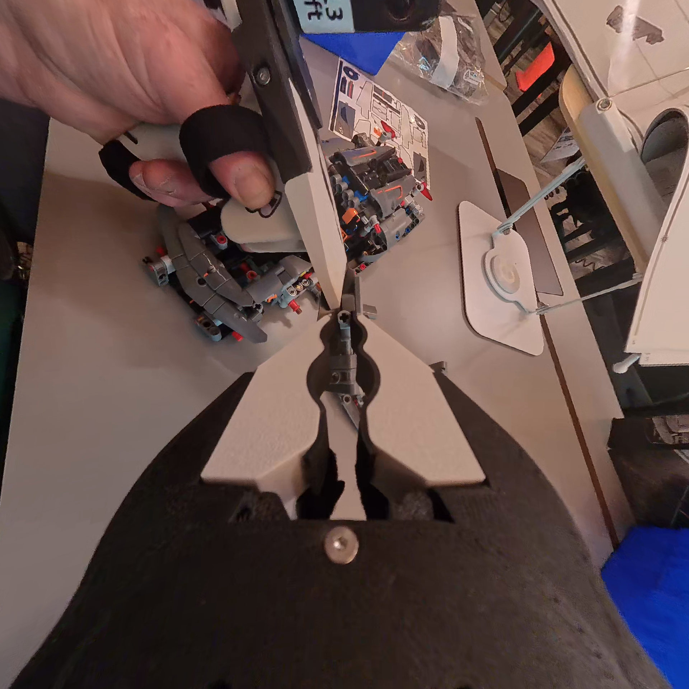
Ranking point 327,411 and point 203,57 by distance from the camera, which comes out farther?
Point 327,411.
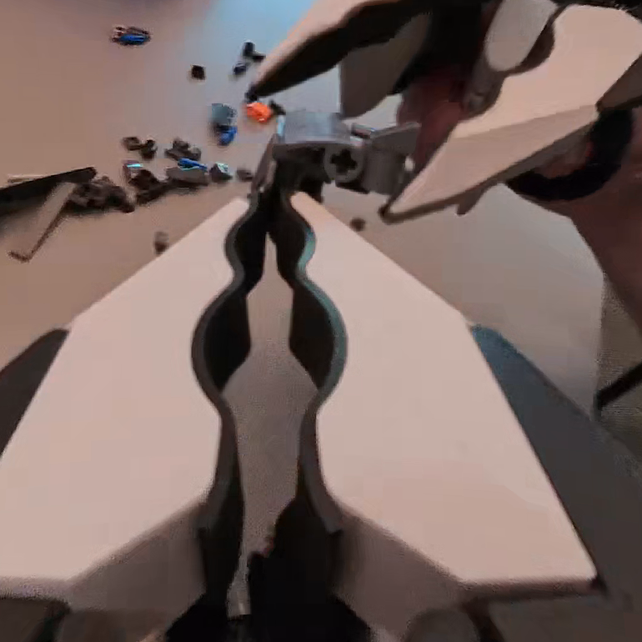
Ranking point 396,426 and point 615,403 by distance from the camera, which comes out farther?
Point 615,403.
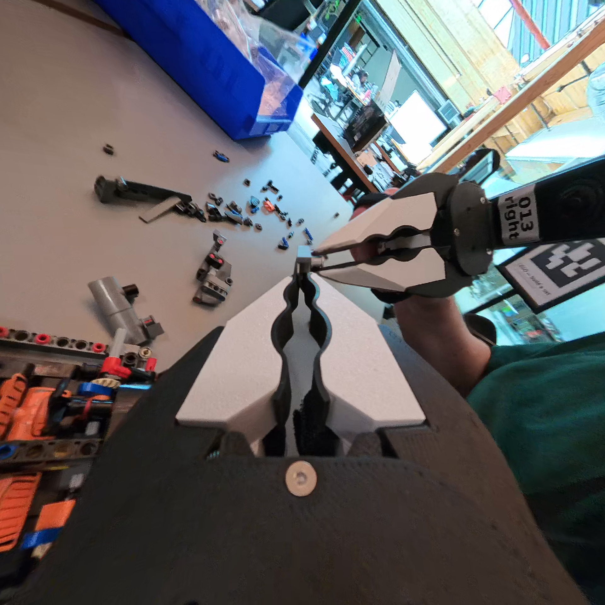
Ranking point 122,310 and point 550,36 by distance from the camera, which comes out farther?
Point 550,36.
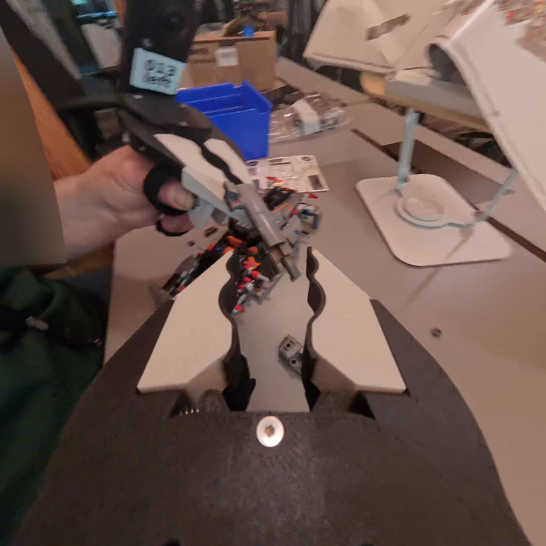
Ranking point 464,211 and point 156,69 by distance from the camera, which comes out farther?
Point 464,211.
